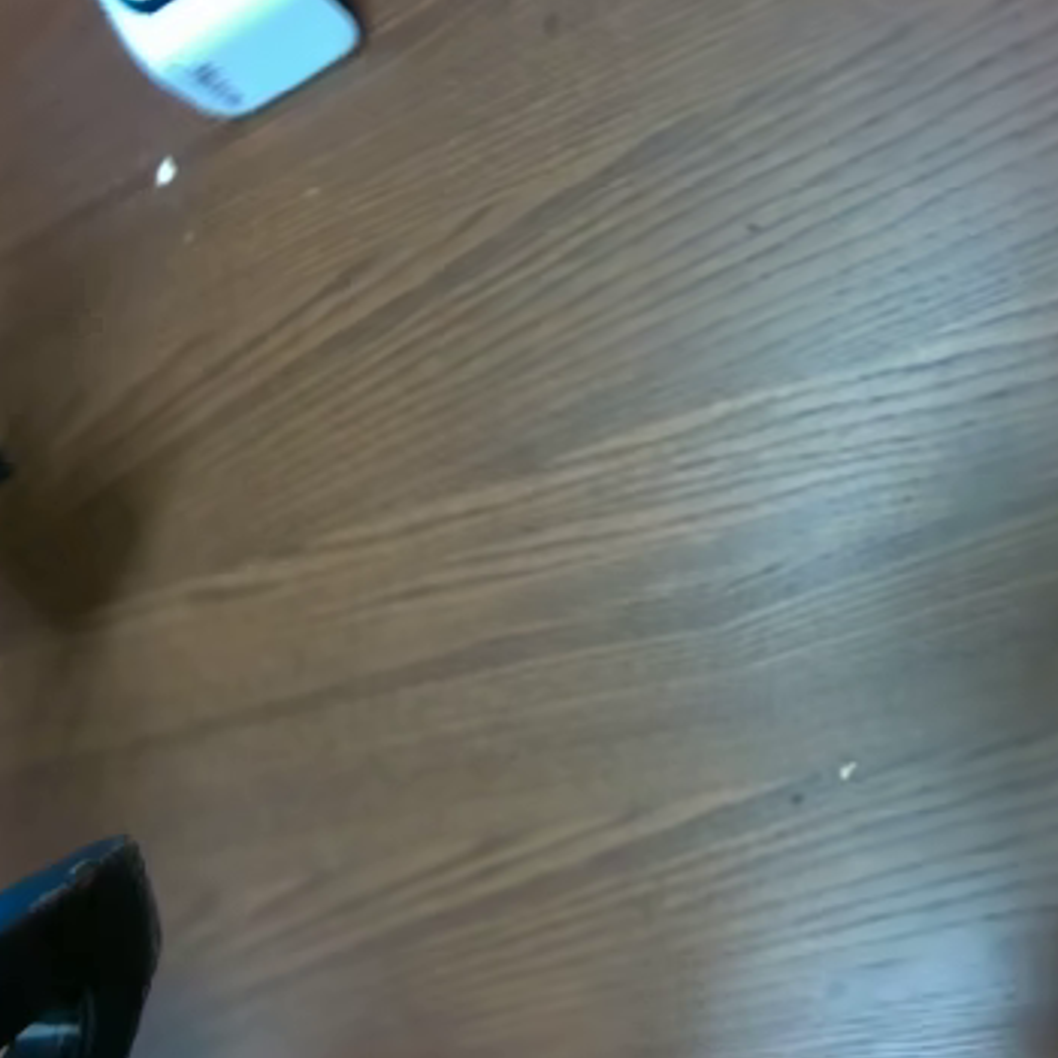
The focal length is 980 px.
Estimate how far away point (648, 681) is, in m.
0.441
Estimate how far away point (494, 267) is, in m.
0.451
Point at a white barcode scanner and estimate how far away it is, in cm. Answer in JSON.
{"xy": [231, 49], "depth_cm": 43.9}
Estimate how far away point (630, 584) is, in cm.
44.1
